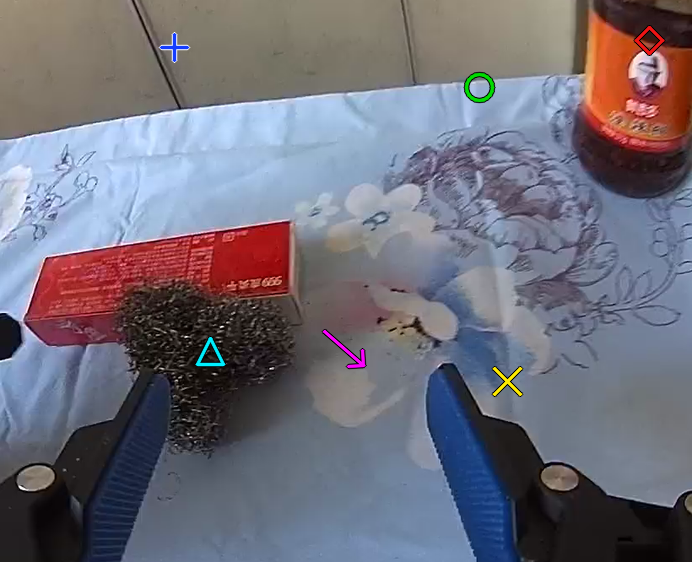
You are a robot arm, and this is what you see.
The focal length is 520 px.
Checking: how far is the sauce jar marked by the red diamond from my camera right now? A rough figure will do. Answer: About 166 millimeters
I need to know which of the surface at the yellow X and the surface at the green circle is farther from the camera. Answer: The surface at the green circle
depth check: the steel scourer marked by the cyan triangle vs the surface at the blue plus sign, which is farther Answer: The surface at the blue plus sign
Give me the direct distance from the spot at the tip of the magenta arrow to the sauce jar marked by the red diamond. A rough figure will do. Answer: About 177 millimeters
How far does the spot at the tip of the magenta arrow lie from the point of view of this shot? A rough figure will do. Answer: About 210 millimeters
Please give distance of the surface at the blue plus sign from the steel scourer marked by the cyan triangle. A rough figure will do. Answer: About 659 millimeters
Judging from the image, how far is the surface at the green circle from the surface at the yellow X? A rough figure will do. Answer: About 176 millimeters
